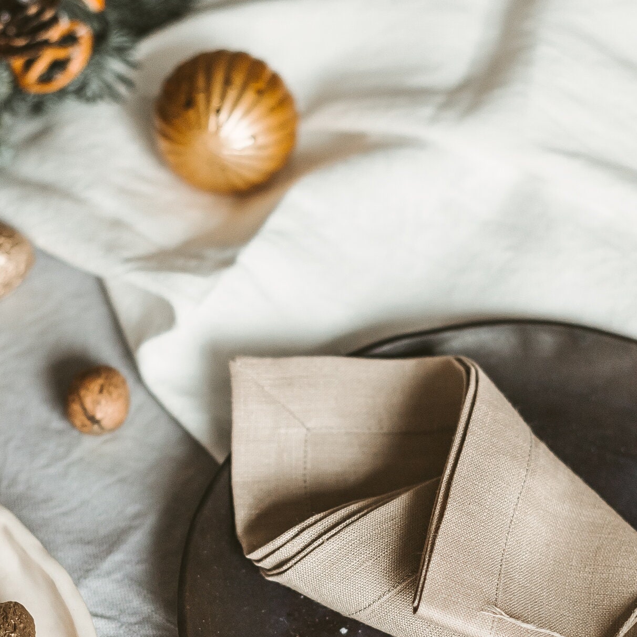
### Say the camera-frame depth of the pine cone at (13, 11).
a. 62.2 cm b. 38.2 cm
a

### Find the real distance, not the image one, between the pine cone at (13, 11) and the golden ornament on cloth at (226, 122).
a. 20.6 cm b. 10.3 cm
b

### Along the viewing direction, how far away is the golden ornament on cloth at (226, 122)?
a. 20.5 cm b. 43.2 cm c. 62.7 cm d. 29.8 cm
c

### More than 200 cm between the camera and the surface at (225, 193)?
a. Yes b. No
b

